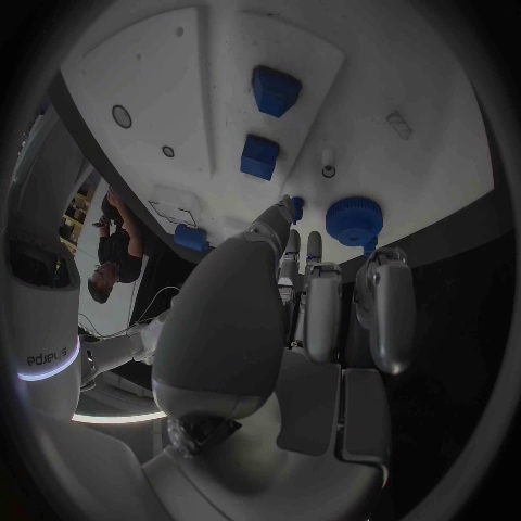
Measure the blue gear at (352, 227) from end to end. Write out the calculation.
True size ≈ 4.5 cm
Edges: (344, 244), (366, 198)
Size in the image = √((366 - 344)² + (244 - 198)²) = 51 px
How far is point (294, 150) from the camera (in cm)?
8.6
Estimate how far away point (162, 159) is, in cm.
10.7
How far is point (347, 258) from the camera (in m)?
0.217
